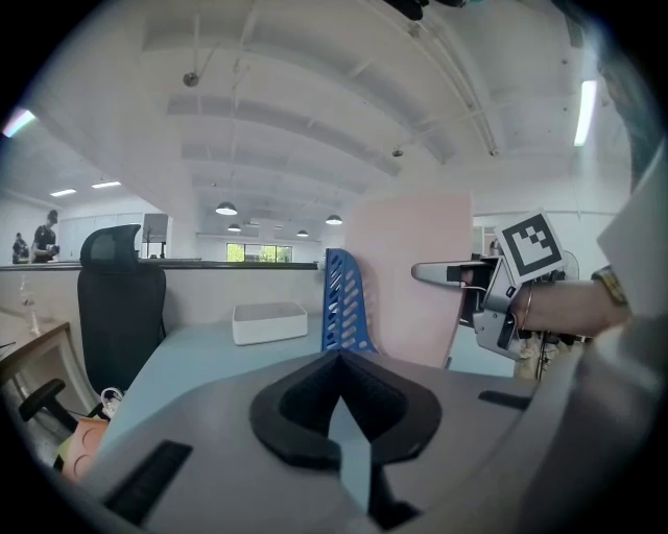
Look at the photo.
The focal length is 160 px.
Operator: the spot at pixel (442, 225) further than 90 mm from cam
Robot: yes
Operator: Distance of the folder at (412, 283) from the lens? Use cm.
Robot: It's roughly 23.0 cm from the lens.
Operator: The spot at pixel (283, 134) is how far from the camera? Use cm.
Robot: Estimated at 245.8 cm.
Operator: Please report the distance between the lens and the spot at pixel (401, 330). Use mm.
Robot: It's roughly 234 mm from the lens.
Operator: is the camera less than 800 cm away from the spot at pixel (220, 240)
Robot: yes
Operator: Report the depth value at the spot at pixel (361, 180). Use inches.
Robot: It's roughly 156.5 in from the lens.
